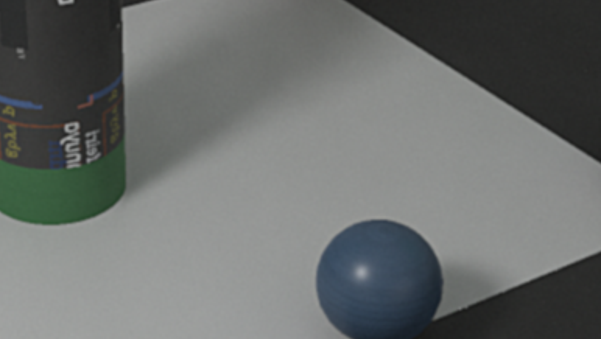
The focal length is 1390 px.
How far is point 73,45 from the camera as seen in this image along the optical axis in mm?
766

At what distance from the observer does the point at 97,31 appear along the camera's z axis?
30.42 inches

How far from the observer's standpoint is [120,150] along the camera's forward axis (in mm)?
837

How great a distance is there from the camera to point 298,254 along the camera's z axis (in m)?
0.815

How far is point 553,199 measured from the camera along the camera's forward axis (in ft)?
2.873

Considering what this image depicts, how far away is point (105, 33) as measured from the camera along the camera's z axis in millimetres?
779

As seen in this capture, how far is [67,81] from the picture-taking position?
0.777 m

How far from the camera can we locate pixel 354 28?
106.0cm
